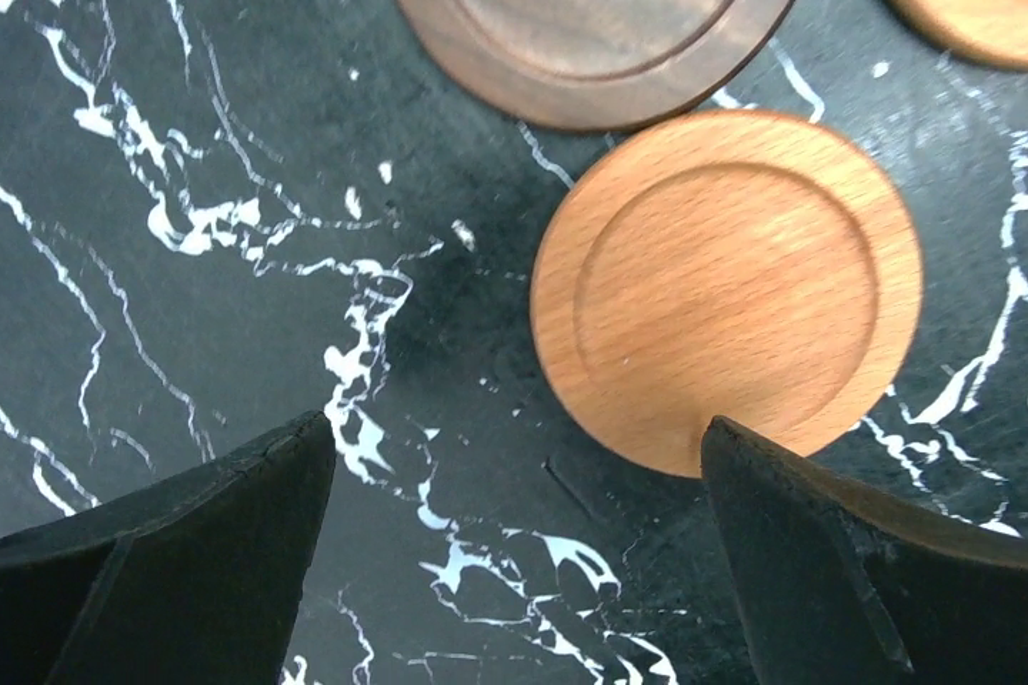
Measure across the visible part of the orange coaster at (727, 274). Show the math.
Actual size ≈ 8.8 cm
Opposite edges: (532, 327), (919, 251)
Size in pixels = sqrt((919 - 532)^2 + (327 - 251)^2) = 394 px
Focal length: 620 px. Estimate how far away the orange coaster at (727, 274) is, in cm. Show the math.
Distance = focal length * actual size / size in pixels = 620 * 8.8 / 394 = 13.8 cm
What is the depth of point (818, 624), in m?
0.09
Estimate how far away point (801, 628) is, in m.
0.10
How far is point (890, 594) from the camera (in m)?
0.07
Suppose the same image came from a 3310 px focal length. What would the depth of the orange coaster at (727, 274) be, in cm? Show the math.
Distance = focal length * actual size / size in pixels = 3310 * 8.8 / 394 = 73.9 cm
